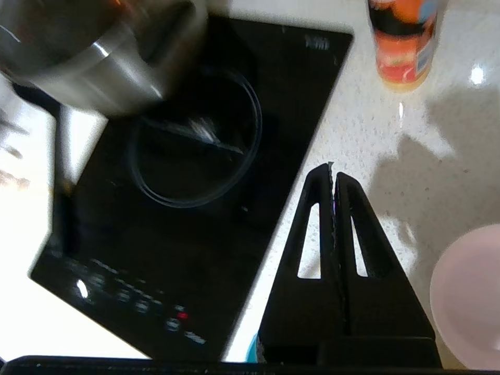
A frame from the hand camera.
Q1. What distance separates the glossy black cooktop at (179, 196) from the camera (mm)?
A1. 401 millimetres

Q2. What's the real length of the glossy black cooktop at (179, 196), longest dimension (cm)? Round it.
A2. 41 centimetres

